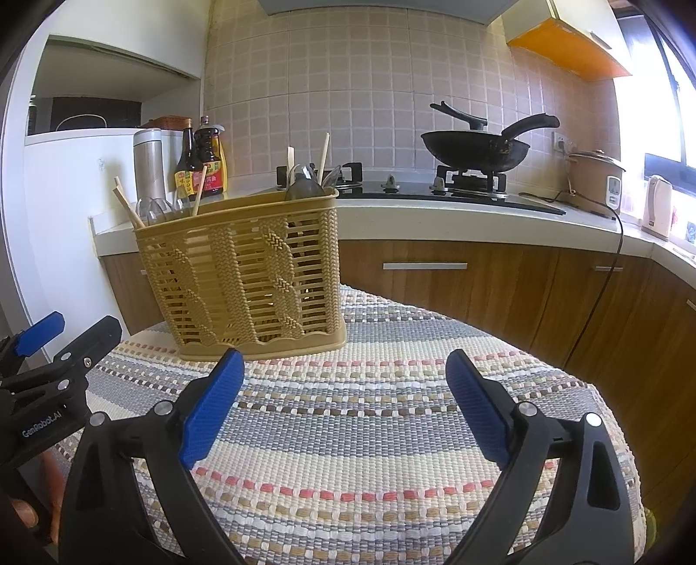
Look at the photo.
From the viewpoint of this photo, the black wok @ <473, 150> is 0.517 m away.
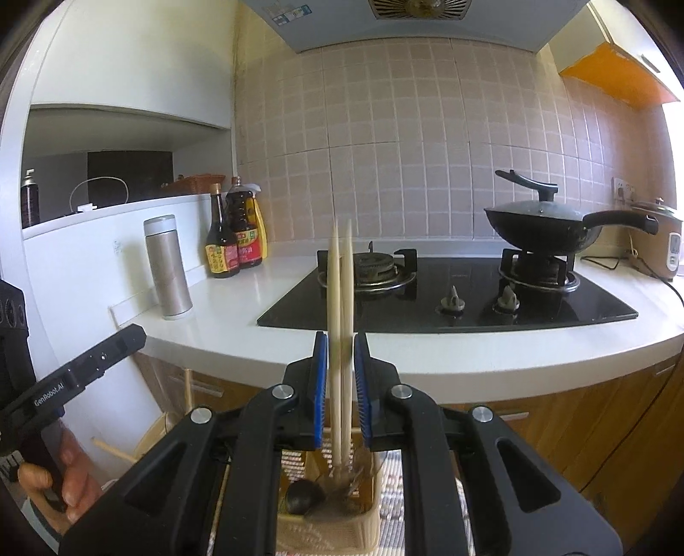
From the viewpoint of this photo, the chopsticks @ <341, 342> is 0.112 m away.
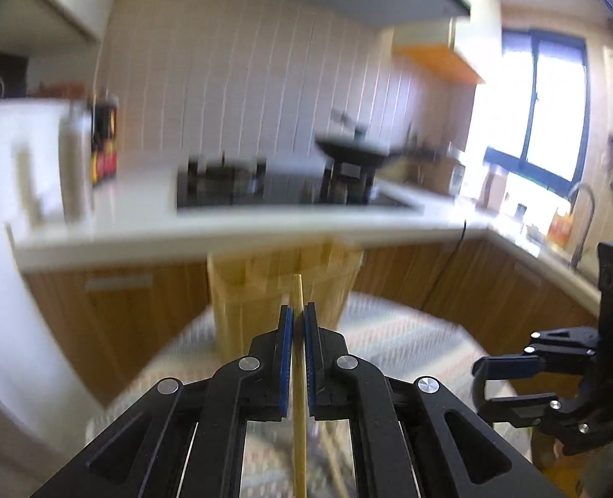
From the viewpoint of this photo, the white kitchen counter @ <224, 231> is 0.413 m away.
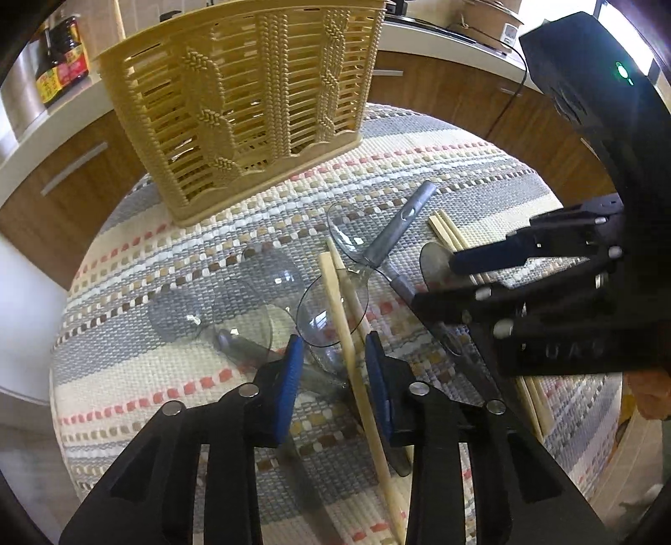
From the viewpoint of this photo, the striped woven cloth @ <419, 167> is 0.212 m away.
